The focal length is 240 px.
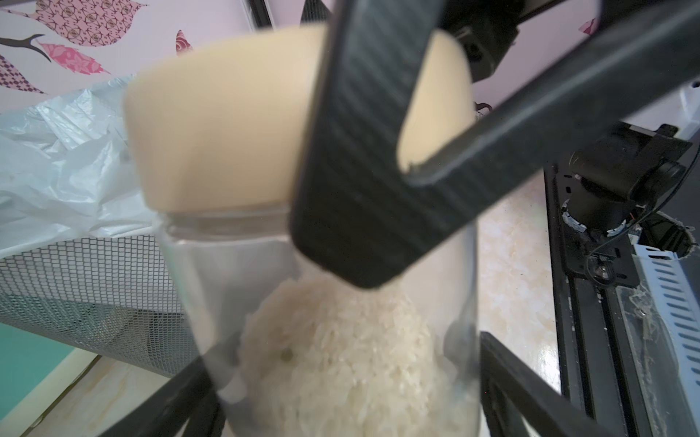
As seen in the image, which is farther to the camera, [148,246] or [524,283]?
[524,283]

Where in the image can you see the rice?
[341, 359]

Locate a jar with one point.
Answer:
(227, 272)

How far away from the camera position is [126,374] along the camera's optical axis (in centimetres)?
32.6

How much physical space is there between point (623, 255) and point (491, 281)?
17.0cm

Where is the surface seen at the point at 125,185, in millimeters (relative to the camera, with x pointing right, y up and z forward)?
(-131, 14, 140)

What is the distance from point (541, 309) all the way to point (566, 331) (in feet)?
0.096

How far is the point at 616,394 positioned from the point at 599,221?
199 millimetres

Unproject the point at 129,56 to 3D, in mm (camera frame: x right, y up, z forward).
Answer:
(-457, 294, 494)

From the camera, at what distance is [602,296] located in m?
0.305

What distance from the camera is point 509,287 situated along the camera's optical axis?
329mm

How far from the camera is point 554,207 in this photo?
0.405 m

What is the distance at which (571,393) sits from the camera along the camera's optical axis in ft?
0.799

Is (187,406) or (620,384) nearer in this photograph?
(187,406)

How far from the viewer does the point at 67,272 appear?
6.45 inches

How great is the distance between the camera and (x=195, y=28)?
1.956ft

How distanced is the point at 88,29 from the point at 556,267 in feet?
2.812

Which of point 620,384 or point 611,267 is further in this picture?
point 611,267

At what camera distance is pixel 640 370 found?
0.813ft
